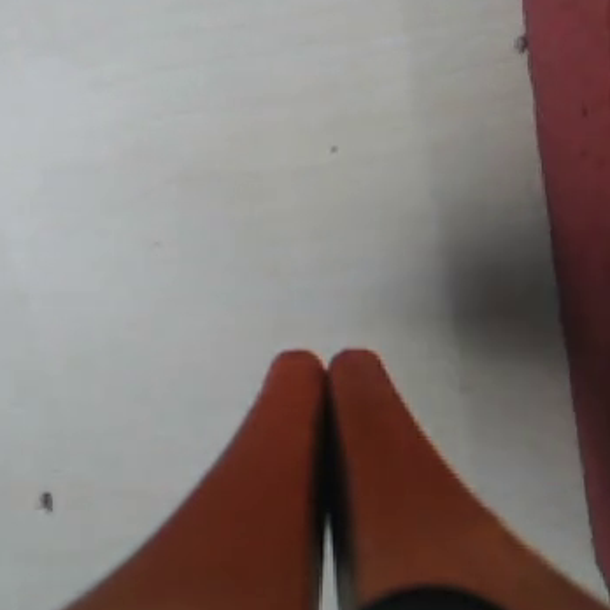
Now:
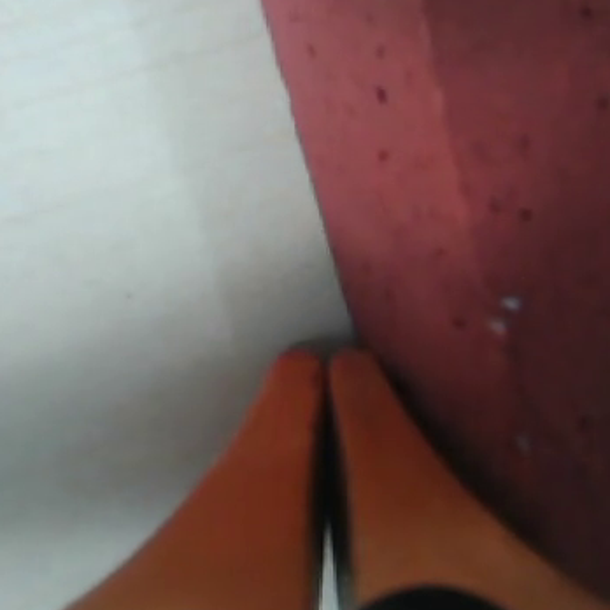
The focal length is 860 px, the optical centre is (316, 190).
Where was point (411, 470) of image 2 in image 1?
on the gripper
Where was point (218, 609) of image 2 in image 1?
on the gripper
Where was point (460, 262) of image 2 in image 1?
moved
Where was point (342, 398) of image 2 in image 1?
on the gripper
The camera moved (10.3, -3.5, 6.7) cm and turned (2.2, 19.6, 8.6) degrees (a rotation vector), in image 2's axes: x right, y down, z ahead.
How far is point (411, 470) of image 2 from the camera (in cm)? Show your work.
Match in image 1: it moves with the camera, so can't triangulate
Depth ≈ 8.5 cm
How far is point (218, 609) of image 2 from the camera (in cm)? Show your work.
Match in image 1: it moves with the camera, so can't triangulate
Depth ≈ 6.2 cm
